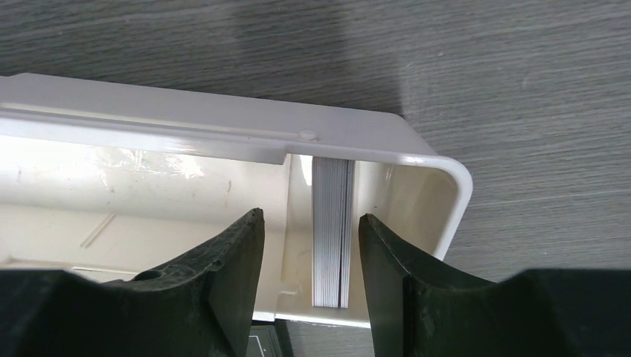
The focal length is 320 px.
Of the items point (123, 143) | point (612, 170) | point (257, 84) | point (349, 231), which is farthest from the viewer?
point (612, 170)

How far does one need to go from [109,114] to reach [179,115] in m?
0.024

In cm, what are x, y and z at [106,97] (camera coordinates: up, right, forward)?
(3.5, -8.9, 13.5)

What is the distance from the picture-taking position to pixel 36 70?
15.8cm

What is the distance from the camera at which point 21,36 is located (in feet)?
0.492

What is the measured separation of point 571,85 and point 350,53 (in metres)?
0.109

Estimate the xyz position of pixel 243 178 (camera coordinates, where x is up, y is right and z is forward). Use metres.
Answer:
(0.001, -0.042, 0.184)

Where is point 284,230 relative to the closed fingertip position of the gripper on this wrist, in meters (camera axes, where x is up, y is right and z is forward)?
(-0.014, -0.017, 0.050)

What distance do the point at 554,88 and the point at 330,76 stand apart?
0.364 feet

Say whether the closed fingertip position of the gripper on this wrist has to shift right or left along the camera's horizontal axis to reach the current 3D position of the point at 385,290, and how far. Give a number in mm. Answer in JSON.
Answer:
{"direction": "right", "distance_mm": 22}

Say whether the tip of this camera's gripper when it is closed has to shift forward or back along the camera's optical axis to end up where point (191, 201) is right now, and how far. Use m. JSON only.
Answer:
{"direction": "forward", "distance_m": 0.042}

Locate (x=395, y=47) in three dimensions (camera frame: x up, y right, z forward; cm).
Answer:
(6.2, 3.6, 14.9)

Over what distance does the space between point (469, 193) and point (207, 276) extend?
0.305 feet

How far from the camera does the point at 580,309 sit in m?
0.032

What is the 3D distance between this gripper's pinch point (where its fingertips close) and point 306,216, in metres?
0.045

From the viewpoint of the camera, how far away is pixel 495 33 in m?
0.145

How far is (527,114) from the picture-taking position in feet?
0.538

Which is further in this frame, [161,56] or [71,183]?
[71,183]

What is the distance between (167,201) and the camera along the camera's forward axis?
0.630 ft

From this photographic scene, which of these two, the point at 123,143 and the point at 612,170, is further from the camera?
the point at 612,170

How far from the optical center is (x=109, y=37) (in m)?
0.149

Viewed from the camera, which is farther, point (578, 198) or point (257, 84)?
point (578, 198)

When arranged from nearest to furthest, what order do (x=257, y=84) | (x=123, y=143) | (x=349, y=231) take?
(x=123, y=143), (x=349, y=231), (x=257, y=84)

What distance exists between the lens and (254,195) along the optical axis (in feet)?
0.620

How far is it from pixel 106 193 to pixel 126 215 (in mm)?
18

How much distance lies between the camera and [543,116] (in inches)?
6.46

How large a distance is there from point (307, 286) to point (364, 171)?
7.0 centimetres
